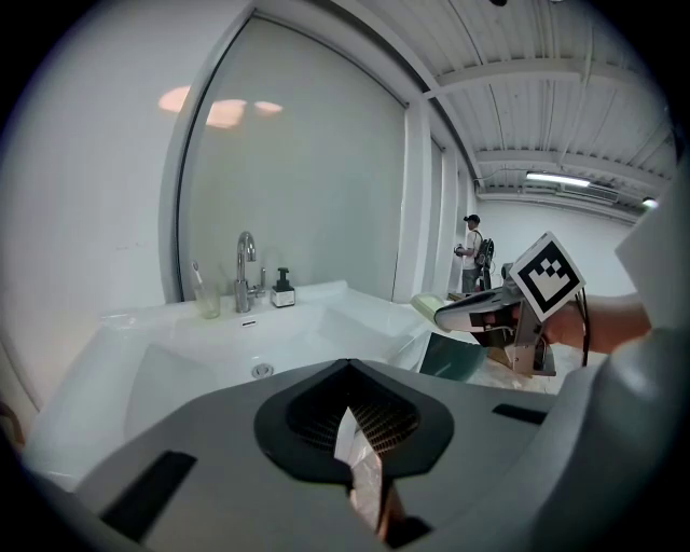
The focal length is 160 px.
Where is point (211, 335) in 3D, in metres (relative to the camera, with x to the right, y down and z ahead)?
(-0.391, 0.176, 0.382)

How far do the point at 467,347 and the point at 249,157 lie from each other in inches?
54.74

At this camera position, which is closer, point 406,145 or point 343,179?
point 343,179

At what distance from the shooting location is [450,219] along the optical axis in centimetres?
196.8

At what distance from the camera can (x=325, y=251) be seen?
0.922 m

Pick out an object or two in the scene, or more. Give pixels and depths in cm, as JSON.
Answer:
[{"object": "tray", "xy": [428, 306], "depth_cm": 25.6}]

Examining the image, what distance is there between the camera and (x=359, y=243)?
1097 millimetres

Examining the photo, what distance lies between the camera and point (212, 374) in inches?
13.52

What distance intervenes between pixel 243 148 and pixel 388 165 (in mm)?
1096

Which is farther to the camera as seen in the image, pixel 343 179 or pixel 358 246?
pixel 358 246

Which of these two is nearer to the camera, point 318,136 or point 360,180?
point 318,136

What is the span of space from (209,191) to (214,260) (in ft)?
0.919

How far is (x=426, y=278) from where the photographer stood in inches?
77.74

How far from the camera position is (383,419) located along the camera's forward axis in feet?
0.227

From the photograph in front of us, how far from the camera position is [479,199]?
3.033 metres

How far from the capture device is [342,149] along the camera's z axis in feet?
2.816

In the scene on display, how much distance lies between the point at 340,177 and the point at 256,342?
95.2 cm

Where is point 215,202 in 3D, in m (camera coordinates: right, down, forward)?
(-0.520, -0.295, 0.514)
